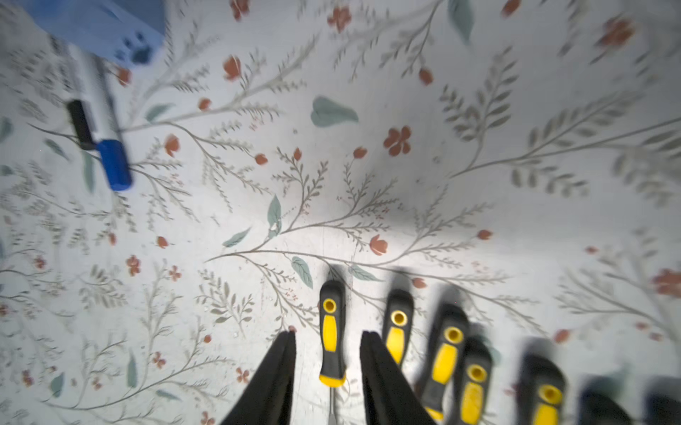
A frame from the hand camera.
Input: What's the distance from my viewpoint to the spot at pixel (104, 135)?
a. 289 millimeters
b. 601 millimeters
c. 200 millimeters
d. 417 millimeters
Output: c. 200 millimeters
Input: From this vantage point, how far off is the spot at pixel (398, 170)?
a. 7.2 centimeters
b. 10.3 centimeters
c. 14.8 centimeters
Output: c. 14.8 centimeters
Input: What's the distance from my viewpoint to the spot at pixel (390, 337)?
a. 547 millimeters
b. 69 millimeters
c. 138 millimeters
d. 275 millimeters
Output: c. 138 millimeters
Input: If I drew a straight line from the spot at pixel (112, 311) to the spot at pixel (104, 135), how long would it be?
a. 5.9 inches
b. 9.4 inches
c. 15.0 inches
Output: a. 5.9 inches
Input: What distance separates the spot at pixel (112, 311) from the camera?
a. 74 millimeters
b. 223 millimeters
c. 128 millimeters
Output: b. 223 millimeters
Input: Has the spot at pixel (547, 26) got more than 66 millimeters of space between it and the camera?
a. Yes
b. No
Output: a. Yes
